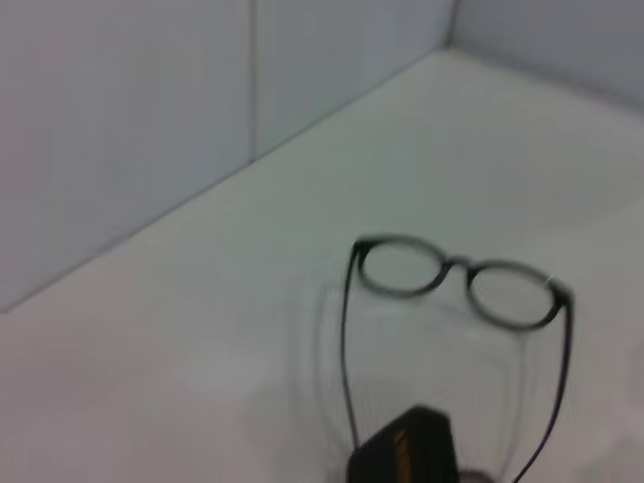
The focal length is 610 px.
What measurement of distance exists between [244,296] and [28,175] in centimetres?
15.3

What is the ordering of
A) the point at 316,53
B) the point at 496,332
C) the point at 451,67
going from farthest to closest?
1. the point at 451,67
2. the point at 316,53
3. the point at 496,332

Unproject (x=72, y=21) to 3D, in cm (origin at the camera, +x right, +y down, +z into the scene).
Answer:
(-13.1, -12.0, 33.4)

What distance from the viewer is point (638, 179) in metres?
0.569

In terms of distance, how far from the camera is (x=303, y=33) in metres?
0.509

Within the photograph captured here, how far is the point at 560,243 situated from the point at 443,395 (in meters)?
0.190

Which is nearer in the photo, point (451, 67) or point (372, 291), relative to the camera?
point (372, 291)

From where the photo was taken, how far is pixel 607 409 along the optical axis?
0.380 m

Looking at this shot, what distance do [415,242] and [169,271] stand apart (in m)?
0.189

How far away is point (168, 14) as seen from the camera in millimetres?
386

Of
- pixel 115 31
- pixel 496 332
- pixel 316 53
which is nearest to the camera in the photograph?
pixel 115 31

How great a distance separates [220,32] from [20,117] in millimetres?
156

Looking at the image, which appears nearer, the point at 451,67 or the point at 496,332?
the point at 496,332

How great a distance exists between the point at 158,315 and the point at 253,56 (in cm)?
20.8

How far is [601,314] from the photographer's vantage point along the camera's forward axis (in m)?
0.438

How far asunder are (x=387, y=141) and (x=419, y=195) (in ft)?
0.270

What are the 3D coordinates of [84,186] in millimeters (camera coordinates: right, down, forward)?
(-147, -37, 393)

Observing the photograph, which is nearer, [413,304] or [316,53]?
[413,304]

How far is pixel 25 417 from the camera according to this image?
34.4 centimetres

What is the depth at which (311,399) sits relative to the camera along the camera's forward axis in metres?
0.367

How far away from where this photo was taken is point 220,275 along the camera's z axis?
0.435 m

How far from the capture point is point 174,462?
332 mm

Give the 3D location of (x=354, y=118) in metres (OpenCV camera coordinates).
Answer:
(0.039, -0.124, 0.601)
